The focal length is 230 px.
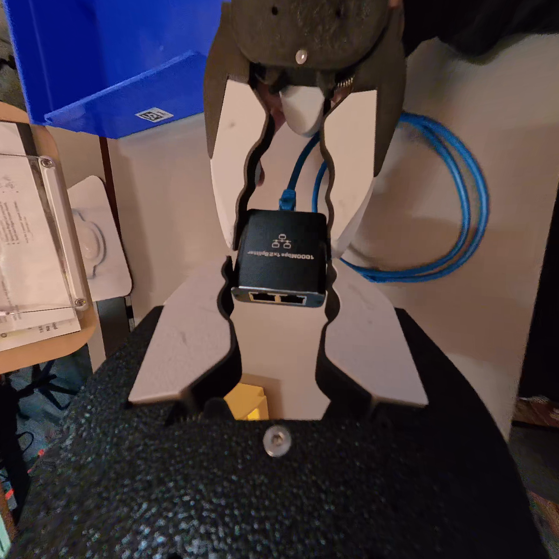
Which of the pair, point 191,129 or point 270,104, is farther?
point 191,129

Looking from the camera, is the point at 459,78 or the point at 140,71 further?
the point at 140,71

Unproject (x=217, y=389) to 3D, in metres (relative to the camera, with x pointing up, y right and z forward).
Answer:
(-0.032, -0.018, 0.069)

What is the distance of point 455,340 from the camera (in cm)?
25.2

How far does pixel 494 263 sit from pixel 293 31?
0.255m

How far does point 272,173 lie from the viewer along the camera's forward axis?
300 millimetres

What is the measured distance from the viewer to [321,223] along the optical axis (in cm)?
14.3

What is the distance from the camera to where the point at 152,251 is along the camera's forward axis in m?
0.411

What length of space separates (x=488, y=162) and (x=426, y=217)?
65mm

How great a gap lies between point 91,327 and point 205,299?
0.381m

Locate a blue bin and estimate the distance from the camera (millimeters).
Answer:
[106, 60], 367 millimeters

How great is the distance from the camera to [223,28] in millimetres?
121

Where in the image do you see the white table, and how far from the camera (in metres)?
(169, 196), 0.373 metres

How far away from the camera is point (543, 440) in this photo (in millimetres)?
262

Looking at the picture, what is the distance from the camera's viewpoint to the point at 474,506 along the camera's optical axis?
41mm

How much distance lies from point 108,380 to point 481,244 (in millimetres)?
301

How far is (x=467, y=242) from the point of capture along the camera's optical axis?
0.233 metres

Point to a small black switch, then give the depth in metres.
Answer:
(281, 254), 0.134 metres

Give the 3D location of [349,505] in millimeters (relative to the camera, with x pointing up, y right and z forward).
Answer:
(-39, 12, 41)

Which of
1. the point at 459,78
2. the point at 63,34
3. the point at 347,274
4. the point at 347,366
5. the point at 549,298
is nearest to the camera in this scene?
the point at 347,366

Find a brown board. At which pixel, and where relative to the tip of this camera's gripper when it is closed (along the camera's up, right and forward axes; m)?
[49, 357], offset (-0.123, -0.328, 0.192)
